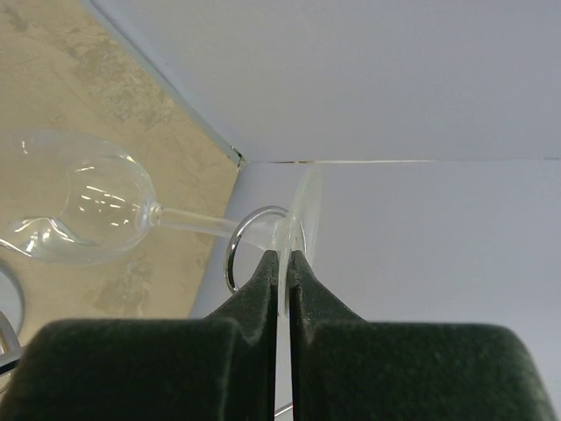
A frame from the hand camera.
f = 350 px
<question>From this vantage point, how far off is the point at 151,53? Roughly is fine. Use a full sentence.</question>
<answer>Looking through the camera, the point at 151,53 is about 19 in away.</answer>
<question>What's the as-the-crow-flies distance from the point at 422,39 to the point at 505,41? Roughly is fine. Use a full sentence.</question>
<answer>As the crow flies, the point at 422,39 to the point at 505,41 is 3 in.</answer>
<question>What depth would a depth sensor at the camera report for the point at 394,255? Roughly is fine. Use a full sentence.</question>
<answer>Seen from the camera, the point at 394,255 lies at a depth of 21 in.</answer>
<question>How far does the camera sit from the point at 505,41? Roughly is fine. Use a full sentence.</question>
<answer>The picture puts the point at 505,41 at a depth of 14 in.</answer>
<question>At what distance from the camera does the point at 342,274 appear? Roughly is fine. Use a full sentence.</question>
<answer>In camera coordinates, the point at 342,274 has a depth of 22 in.</answer>
